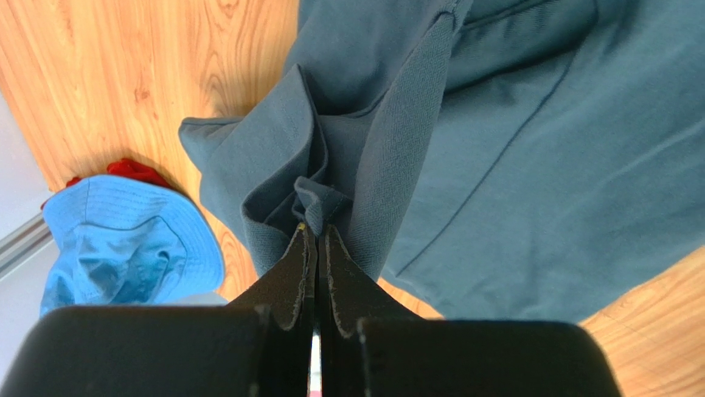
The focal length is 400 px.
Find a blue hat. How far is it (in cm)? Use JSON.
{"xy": [130, 230], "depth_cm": 39.2}
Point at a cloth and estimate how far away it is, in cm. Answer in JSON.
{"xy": [474, 128], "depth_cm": 20.4}
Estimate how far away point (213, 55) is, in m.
0.27
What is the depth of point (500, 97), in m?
0.19
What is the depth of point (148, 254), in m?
0.46
